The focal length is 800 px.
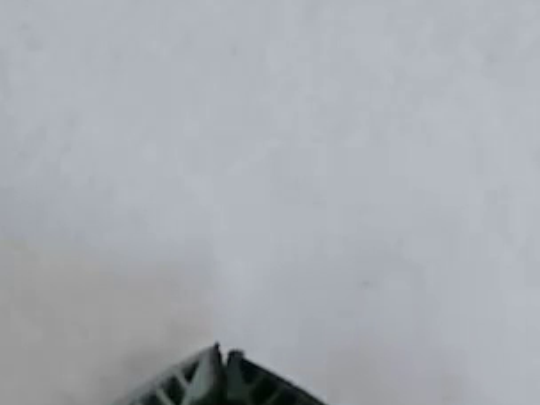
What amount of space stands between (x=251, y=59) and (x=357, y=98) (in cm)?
2.3

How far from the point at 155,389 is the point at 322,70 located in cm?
7.7

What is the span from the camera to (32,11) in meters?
0.160

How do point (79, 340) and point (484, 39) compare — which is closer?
point (79, 340)

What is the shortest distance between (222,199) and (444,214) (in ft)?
0.142

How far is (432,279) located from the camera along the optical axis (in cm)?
15.3

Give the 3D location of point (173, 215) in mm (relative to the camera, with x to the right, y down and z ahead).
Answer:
(-18, 3, 152)

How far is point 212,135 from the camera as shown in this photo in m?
0.156

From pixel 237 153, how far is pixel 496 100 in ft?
0.176

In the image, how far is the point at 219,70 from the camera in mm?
160

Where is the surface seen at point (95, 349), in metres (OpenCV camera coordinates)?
(-0.032, 0.027, 0.145)

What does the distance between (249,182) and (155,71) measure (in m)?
0.029

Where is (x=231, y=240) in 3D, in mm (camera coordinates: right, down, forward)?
(-7, 7, 152)

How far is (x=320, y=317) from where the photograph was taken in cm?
15.0

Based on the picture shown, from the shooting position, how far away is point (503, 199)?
15.8 cm

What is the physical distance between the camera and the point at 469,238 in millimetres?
156

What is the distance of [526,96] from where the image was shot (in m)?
0.164

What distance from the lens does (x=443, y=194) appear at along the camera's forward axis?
0.157 m

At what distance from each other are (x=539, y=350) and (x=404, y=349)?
2.6 centimetres
